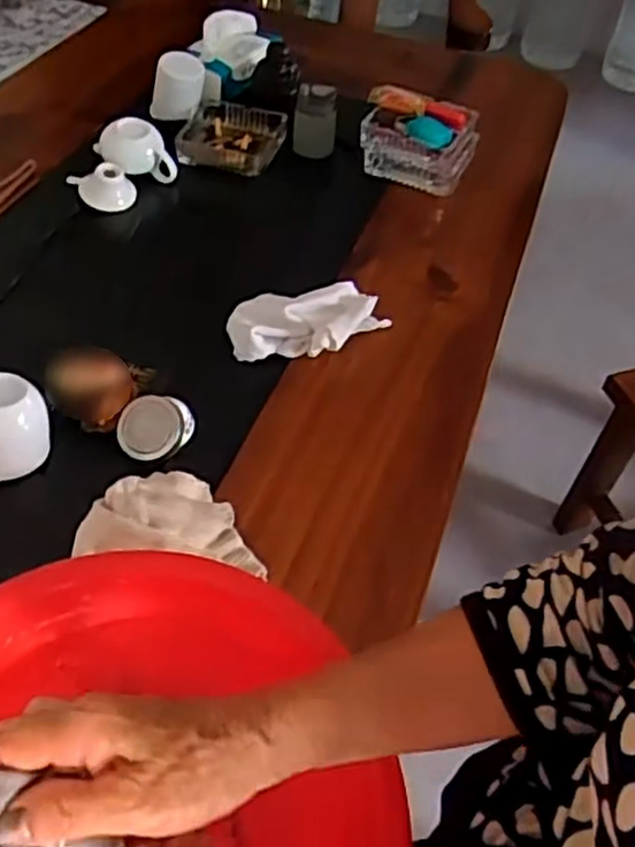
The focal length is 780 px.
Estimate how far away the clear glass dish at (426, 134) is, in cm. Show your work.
Edges: (361, 123), (472, 157)
Actual size ≈ 15.0 cm
Apparent size = √((472 - 361)² + (157 - 123)²) = 116 px
Distance from the camera = focal length × actual size / apparent size = 780 × 15.0 / 116 = 100.9 cm
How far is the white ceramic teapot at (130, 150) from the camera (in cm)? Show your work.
Edges: (101, 131), (177, 176)
Actual size ≈ 11.1 cm
Apparent size = √((177 - 101)² + (176 - 131)²) = 88 px
Distance from the camera = focal length × actual size / apparent size = 780 × 11.1 / 88 = 98.4 cm
